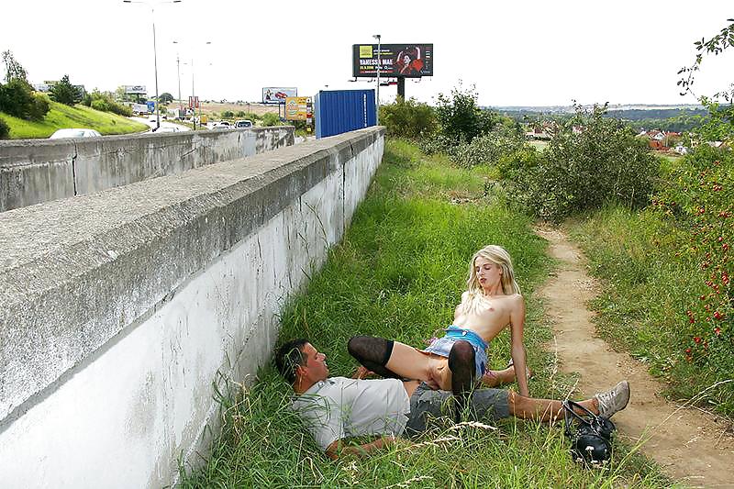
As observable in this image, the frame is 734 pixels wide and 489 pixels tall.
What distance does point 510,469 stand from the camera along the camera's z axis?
10.8 ft

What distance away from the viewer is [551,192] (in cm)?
1296

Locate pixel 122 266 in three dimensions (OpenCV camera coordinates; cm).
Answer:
(-65, 6, 214)

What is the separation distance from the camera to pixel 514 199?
529 inches

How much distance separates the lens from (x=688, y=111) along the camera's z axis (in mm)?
9250

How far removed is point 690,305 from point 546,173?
310 inches

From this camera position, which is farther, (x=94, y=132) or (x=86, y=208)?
(x=94, y=132)

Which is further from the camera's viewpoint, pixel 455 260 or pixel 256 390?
pixel 455 260

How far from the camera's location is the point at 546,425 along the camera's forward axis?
4.26m

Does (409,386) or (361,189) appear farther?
(361,189)

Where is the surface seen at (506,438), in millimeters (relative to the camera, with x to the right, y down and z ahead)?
(717, 999, 4125)

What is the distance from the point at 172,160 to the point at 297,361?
8.10 metres

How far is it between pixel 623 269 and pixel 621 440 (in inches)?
161

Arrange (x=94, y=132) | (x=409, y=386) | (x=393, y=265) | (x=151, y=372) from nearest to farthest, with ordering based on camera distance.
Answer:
(x=151, y=372) → (x=409, y=386) → (x=393, y=265) → (x=94, y=132)

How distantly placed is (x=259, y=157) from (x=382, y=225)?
2979 mm

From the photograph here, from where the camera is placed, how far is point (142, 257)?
2.30 meters

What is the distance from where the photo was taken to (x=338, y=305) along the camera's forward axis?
553 cm

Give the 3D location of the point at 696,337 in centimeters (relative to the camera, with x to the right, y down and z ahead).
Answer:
(218, 61, 528)

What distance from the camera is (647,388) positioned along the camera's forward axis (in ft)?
17.5

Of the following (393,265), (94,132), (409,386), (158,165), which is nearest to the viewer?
(409,386)

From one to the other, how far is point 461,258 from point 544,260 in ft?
6.59

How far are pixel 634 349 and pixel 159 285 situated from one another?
4510mm

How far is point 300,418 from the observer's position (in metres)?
3.75
